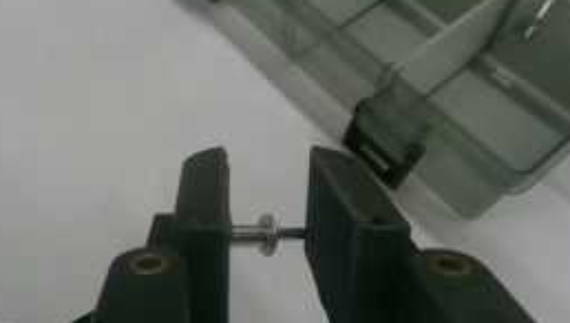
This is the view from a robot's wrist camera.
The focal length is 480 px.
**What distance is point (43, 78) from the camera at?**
203 mm.

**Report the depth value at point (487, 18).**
182 mm.

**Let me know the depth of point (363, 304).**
76 mm.

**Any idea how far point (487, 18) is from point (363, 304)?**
141 mm.

